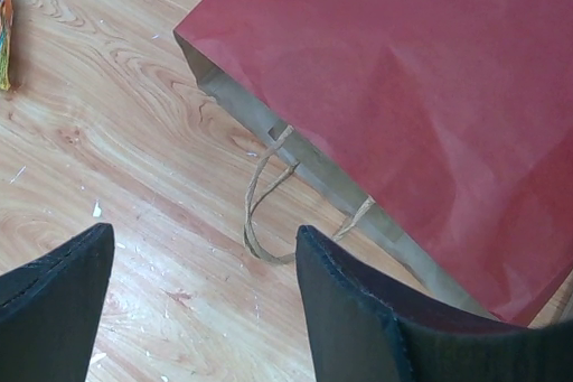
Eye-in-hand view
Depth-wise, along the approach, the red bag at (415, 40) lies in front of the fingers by 17.7 cm.
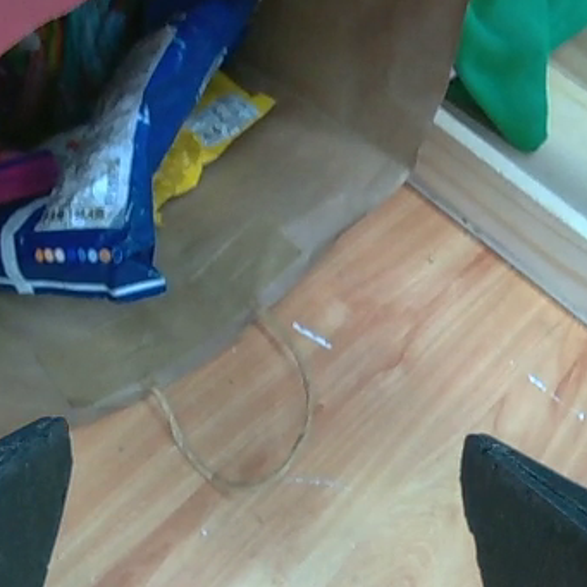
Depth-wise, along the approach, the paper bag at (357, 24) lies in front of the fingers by 29.1 cm.
